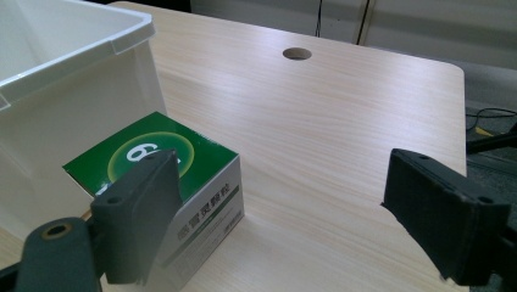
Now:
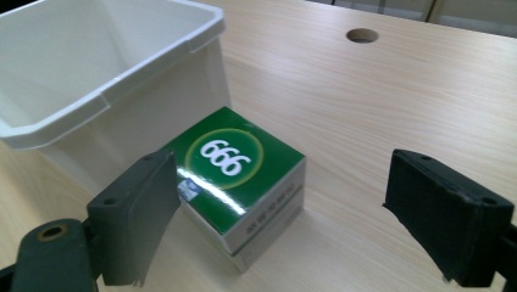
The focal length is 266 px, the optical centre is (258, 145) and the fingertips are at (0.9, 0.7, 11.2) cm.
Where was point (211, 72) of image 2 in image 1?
[141, 78]
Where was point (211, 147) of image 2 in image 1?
[138, 151]
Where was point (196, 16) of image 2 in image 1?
[122, 20]
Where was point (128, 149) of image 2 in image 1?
[37, 158]
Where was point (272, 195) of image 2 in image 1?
[204, 195]
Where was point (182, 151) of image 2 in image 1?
[107, 157]
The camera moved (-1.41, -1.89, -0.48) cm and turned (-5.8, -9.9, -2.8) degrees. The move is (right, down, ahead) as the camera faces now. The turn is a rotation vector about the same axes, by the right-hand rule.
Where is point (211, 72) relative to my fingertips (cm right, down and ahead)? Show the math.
In image 1: (141, 78)
Lens distortion: small
With the camera's turn undone = (141, 78) rotated by (5.8, 9.9, 2.8) degrees = (194, 49)
Shift in y = 49 - 72 = -23 px
Pixels from centre = 49 - 145 = -96 px
Depth = (focal length * move down - pixels from centre * move ahead) / shift = (266 * (-1.89) - (-96) * (-0.48)) / (-23) = (-502.74 - 46.08) / (-23) = -548.82 / (-23) = 23.9 cm
Right of the camera = (x - centre x) * depth / focal length = (211 - 258) * 23.9 / 266 = -4.2 cm
Down from the camera = (y - centre y) * depth / focal length = (72 - 145) * 23.9 / 266 = -6.6 cm
Offset = (right, down, depth) - fingertips = (-4.2, -6.6, 23.9) - (0.9, 0.7, 11.2) = (-5.1, -7.3, 12.7) cm
Between the fingers? no
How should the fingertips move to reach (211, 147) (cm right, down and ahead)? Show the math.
In image 1: (138, 151)
Lens distortion: small
With the camera's turn undone = (138, 151) rotated by (5.8, 9.9, 2.8) degrees = (190, 120)
Shift in y = 120 - 147 = -27 px
Pixels from centre = 120 - 145 = -25 px
Depth = (focal length * move down - pixels from centre * move ahead) / shift = (266 * (-1.89) - (-25) * (-0.48)) / (-27) = (-502.74 - 12) / (-27) = -514.74 / (-27) = 19.1 cm
Right of the camera = (x - centre x) * depth / focal length = (211 - 258) * 19.1 / 266 = -3.4 cm
Down from the camera = (y - centre y) * depth / focal length = (147 - 145) * 19.1 / 266 = 0.1 cm
Offset = (right, down, depth) - fingertips = (-3.4, 0.1, 19.1) - (0.9, 0.7, 11.2) = (-4.3, -0.6, 7.9) cm
Between the fingers? no
